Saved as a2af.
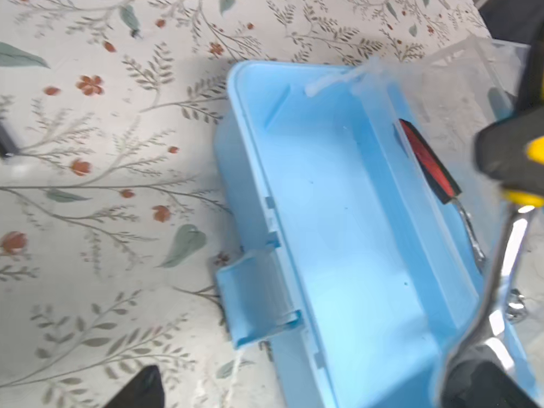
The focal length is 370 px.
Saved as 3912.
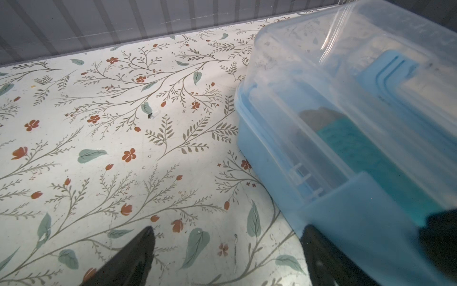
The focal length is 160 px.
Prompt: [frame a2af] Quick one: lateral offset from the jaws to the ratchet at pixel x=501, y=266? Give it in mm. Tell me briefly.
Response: 69 millimetres to the right, more or less.

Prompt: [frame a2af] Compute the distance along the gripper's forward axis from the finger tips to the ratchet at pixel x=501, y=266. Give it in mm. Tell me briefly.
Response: 45 millimetres along the approach axis.

